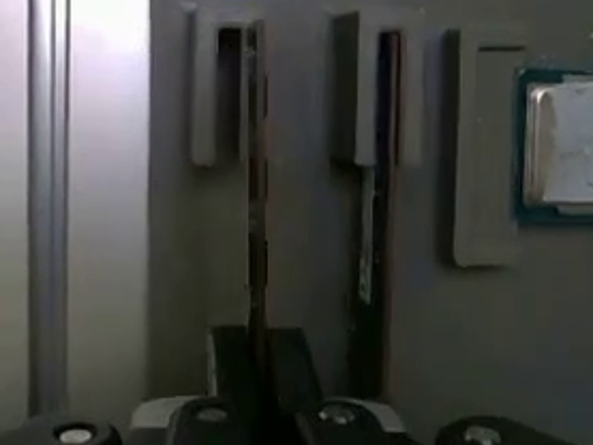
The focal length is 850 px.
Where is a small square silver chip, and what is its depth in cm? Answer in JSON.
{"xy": [589, 123], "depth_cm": 20.1}
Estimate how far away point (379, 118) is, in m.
0.19
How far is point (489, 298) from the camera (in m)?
0.21
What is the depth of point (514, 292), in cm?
21.3
